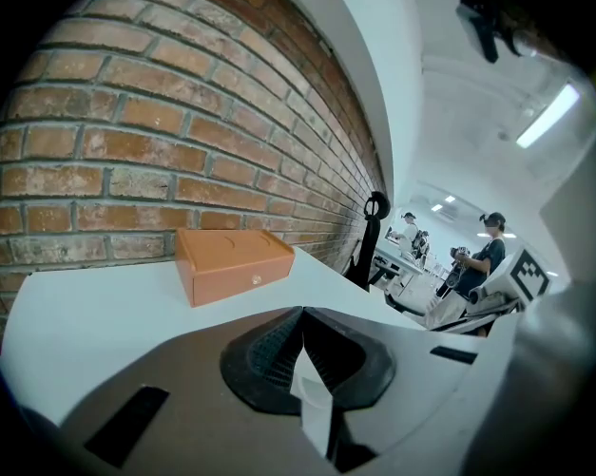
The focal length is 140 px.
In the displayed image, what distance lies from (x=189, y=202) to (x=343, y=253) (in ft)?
4.311

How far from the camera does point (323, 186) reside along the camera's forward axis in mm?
578

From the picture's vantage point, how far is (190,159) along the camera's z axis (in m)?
0.208

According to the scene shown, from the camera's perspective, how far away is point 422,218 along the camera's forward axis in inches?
120.55

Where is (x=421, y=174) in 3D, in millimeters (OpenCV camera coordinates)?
(2247, -1168, 2007)

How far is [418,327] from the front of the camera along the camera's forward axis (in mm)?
324

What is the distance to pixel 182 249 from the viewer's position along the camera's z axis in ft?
0.684

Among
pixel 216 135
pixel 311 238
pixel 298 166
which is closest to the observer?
pixel 216 135

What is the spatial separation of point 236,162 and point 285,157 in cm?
14.9

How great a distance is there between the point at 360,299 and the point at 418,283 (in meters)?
4.039

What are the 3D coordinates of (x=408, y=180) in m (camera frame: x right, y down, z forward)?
(2.007, -1.046, 2.139)

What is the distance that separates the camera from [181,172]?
0.207 metres

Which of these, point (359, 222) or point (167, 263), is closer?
point (167, 263)

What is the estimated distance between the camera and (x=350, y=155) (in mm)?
628

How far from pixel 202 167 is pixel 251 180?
12.0 centimetres

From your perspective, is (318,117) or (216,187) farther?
(318,117)

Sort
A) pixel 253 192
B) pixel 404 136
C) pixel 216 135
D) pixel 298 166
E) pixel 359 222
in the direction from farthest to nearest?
1. pixel 359 222
2. pixel 404 136
3. pixel 298 166
4. pixel 253 192
5. pixel 216 135

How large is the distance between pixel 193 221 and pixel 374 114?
771 millimetres

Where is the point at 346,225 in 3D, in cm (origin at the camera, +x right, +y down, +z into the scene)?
(36.2, -9.3, 103.8)

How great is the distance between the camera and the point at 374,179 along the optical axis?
3.592 ft

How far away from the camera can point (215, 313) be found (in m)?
0.203

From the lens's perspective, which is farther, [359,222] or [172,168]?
[359,222]

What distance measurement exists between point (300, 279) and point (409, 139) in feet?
5.313
